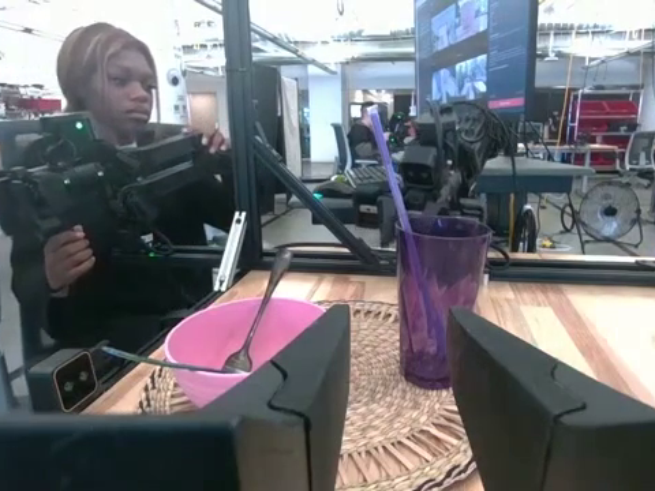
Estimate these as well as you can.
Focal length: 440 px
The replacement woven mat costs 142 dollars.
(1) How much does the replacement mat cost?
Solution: The replacement mat costs 142 dollars.
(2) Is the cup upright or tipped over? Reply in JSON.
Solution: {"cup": "upright"}
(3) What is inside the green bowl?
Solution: The bowl is actually pink, and it has utensils in it.
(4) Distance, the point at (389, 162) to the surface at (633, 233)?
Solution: 5.46 metres
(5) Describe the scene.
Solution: A pink bowl with utensils in it and a purple cup with a straw sit on a round woven mat on a wooden table, with dark gripper jaws in the foreground. On the left, a person stands beside black robotic equipment. Behind them is a bright workspace with a large screen, a fan and red shelving.
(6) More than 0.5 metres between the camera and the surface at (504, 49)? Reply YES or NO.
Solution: YES
